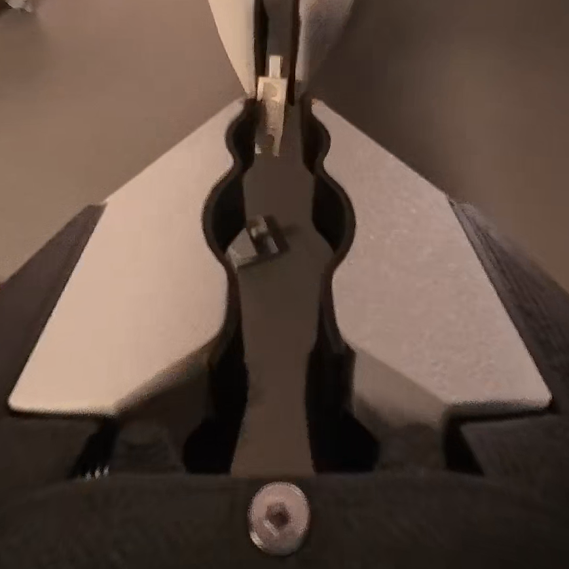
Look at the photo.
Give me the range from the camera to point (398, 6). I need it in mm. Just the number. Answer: 240
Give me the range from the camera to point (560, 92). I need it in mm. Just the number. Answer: 226
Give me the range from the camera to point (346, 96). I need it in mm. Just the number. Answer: 217
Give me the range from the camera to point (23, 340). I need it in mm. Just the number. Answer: 75
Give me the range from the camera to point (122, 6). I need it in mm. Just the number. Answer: 229
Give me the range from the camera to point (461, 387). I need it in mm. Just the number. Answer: 71
